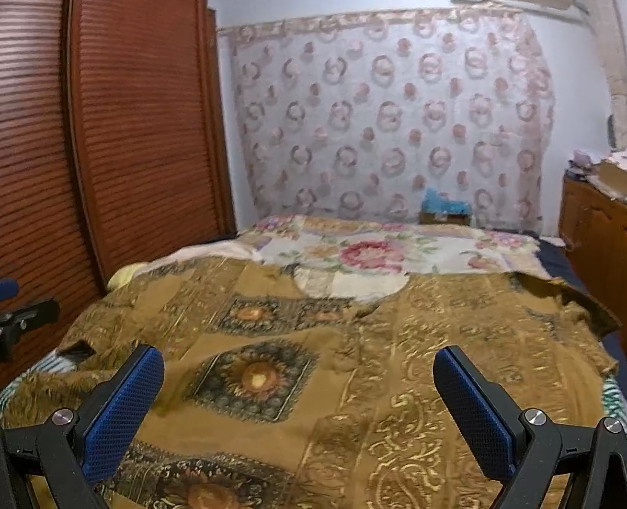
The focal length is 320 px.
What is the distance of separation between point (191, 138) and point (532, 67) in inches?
81.67

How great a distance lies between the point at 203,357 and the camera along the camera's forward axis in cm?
29.6

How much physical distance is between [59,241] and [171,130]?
1.999 feet

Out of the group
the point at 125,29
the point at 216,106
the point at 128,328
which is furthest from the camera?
the point at 216,106

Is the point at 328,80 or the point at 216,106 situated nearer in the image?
the point at 216,106

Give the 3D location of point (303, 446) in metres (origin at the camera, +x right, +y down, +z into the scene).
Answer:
(-0.007, 0.152, 0.226)

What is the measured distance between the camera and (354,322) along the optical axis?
38.3cm

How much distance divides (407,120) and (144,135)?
158.4 centimetres

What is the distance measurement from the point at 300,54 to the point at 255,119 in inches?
22.62

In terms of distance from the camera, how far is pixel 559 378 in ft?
0.808

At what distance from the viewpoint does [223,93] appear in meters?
2.133

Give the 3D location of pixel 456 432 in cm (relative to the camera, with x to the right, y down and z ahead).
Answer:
(12.1, 14.8, 22.4)

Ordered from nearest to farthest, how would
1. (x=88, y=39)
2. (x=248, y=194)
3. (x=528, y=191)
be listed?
(x=88, y=39) < (x=528, y=191) < (x=248, y=194)

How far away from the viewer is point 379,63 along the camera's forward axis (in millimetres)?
1808

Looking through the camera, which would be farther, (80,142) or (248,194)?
(248,194)

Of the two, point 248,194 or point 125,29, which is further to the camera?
point 248,194

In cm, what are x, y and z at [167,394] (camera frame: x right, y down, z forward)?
(-13.6, 13.2, 26.4)

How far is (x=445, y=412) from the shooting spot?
0.245m

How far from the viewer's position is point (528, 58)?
1.466 metres

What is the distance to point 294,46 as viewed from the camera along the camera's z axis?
1.892 metres

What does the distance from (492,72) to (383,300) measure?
1.987 m

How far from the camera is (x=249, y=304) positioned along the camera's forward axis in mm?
441

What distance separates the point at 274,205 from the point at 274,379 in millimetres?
2132
